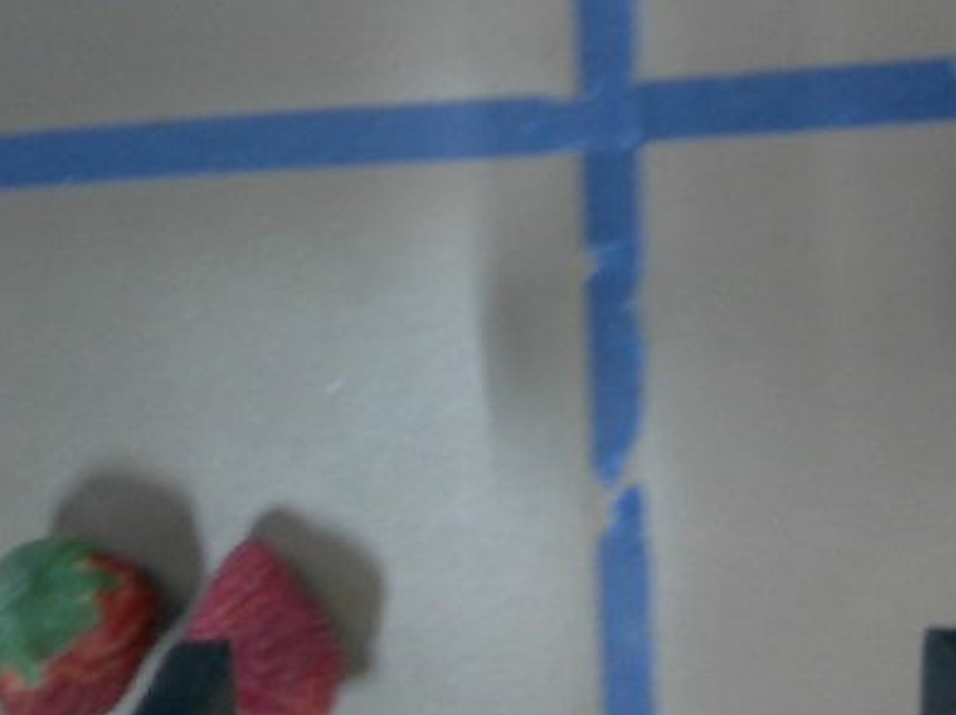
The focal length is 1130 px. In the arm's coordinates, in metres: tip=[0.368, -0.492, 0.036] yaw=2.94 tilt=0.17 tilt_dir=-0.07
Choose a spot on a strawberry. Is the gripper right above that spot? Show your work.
Strawberry: pixel (62, 616)
Going straight down, the gripper lands at: (593, 553)
Offset right in the picture ≈ -0.089 m
Offset up in the picture ≈ -0.005 m
Picture right, in the arm's axes = (cos(yaw), sin(yaw)) = (cos(2.94), sin(2.94)) = (-0.980, 0.200)
Picture up, in the arm's axes = (-sin(yaw), cos(yaw)) = (-0.200, -0.980)
Move = offset right * picture right + offset up * picture up = -0.089 * (-0.980, 0.200) + (-0.005) * (-0.200, -0.980) = (0.088, -0.013) m
Goal = tip + move = (0.368, -0.492) + (0.088, -0.013) = (0.456, -0.505) m
Length of the move = sqrt(0.088^2 + (-0.013)^2) = 0.089 m
Lined up (within 0.02 m)? 0.089 >= 0.02, so no
